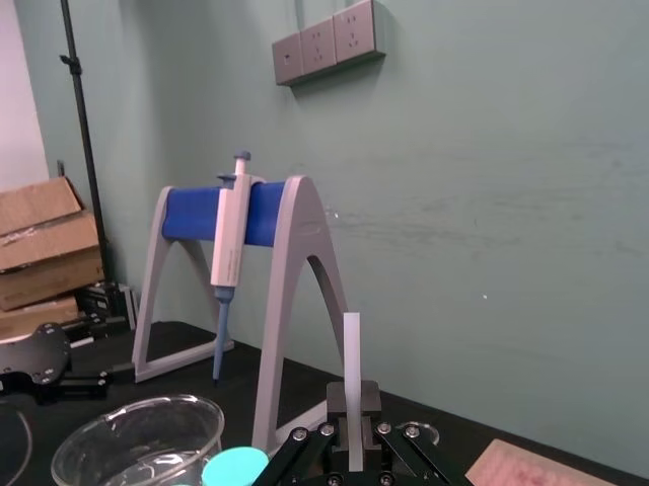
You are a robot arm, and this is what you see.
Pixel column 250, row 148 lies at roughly 100.9 centimeters from the camera.
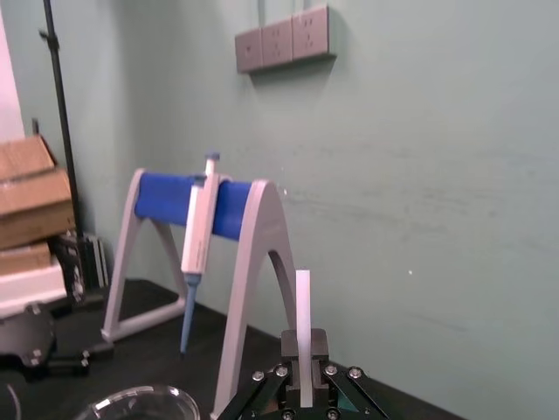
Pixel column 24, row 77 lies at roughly 198.8 centimeters from the camera.
